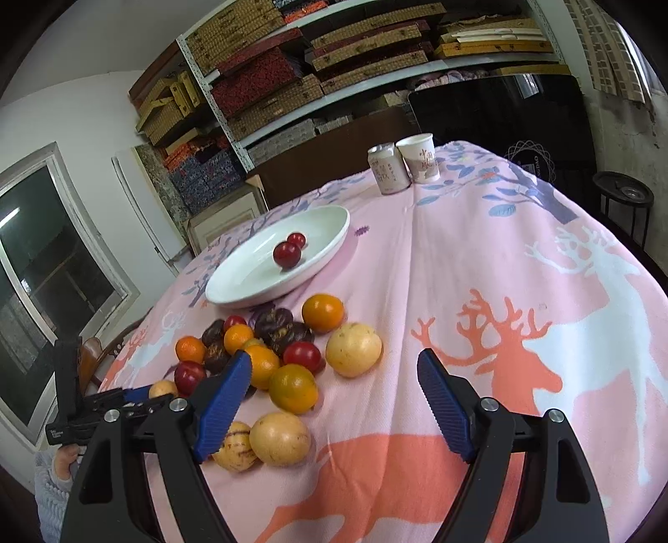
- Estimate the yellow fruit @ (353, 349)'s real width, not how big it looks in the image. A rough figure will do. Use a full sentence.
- In reality, the yellow fruit @ (353, 349) is 4 cm wide.
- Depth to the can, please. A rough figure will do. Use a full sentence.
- The can has a depth from the camera of 42 cm.
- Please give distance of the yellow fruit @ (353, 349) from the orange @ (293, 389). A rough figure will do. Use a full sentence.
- The segment joining the yellow fruit @ (353, 349) and the orange @ (293, 389) has a length of 5 cm.
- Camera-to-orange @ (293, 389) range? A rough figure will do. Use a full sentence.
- From where the picture was taken, the orange @ (293, 389) is about 17 cm away.
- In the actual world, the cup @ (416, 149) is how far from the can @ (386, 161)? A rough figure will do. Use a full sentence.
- The distance separating the cup @ (416, 149) and the can @ (386, 161) is roughly 6 cm.
